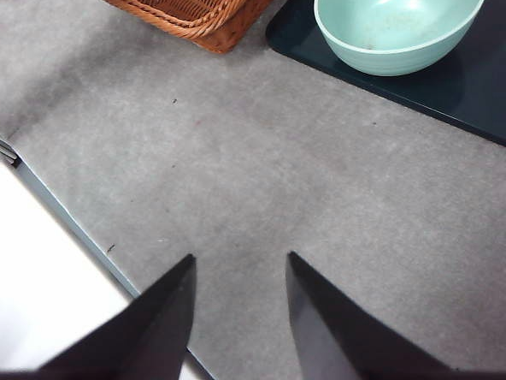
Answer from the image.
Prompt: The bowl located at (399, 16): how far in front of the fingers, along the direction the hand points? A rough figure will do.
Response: Around 0.26 meters

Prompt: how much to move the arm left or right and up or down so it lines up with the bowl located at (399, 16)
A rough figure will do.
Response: Right 0.14 meters, then up 0.08 meters

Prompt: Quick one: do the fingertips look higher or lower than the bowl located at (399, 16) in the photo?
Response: Lower

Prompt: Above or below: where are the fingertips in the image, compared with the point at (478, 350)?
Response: Above

